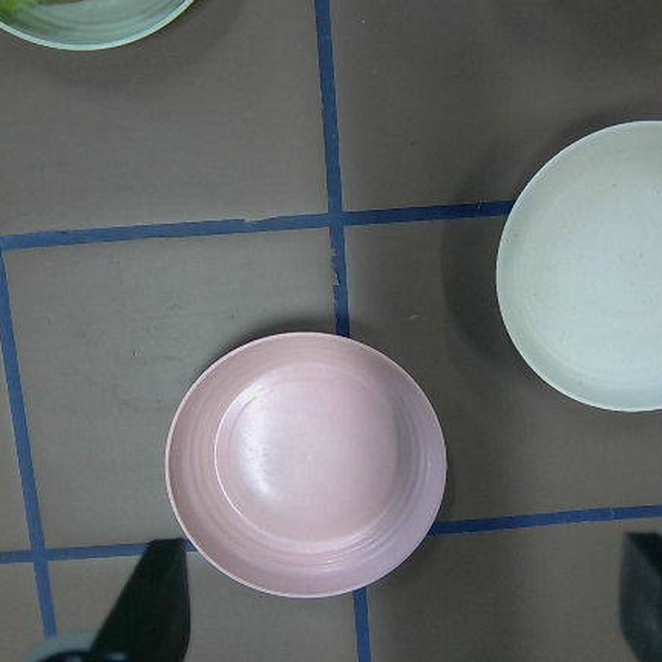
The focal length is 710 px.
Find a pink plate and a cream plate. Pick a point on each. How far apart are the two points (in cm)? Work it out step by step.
Pink plate: pixel (307, 451), depth ≈ 53.1 cm
Cream plate: pixel (641, 259), depth ≈ 50.8 cm
Offset across the image ≈ 28.0 cm
Depth offset = 53.1 − 50.8 = 2.3 cm
Distance = √(offset across the image² + depth offset²) = √(28.0² + 2.3²) = 28.1 cm
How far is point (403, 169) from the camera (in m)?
0.499
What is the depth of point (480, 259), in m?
0.511
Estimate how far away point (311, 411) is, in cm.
52.6
